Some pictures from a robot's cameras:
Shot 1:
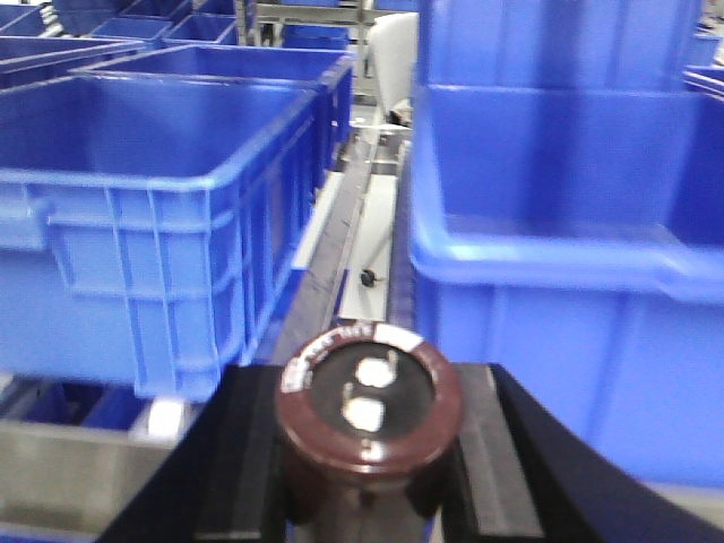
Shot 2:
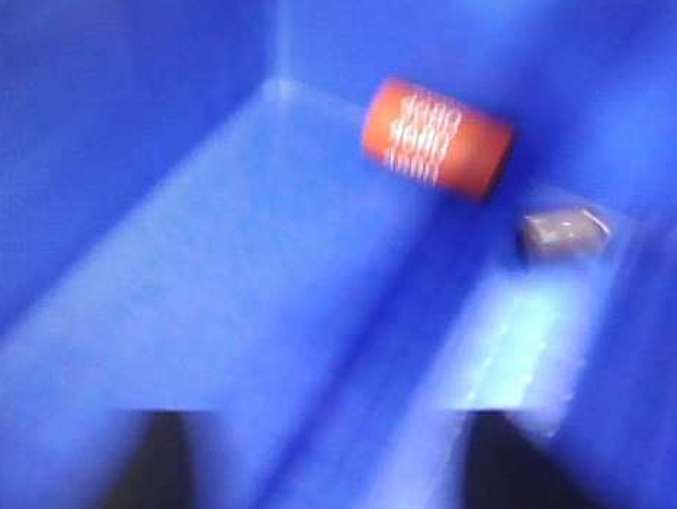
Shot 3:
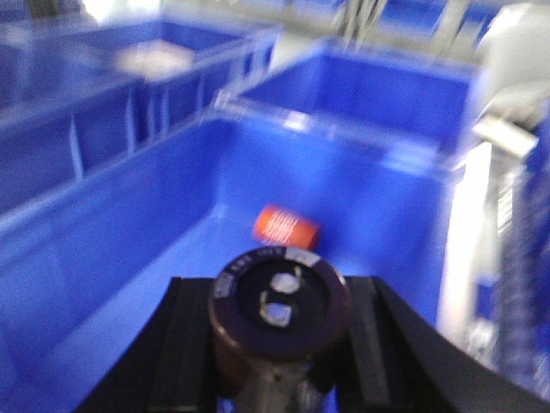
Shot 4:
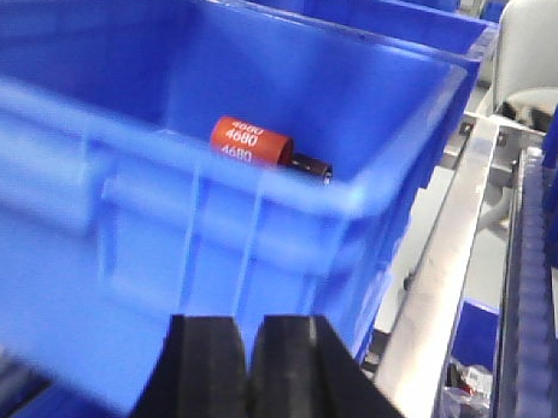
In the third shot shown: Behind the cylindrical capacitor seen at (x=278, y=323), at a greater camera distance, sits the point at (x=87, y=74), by 61 cm.
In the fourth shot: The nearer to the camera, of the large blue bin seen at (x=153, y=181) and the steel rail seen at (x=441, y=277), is the large blue bin.
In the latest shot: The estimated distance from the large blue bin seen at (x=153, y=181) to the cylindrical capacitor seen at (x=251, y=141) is 33 cm.
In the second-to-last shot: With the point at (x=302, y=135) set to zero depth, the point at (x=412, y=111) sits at 35 cm.
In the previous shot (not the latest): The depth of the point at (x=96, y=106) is 54 cm.
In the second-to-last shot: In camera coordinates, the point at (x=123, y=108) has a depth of 58 cm.
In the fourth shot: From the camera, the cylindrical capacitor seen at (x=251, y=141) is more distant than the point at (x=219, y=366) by 46 cm.
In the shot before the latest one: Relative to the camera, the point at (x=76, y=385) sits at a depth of 36 cm.
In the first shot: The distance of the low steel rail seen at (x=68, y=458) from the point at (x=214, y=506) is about 34 cm.
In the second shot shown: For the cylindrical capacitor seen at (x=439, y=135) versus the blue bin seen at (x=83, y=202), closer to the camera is the blue bin.
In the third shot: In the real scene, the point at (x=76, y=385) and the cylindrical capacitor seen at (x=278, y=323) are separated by 35 cm, point to point.
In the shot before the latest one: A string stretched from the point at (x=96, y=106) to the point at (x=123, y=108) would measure 5 cm.
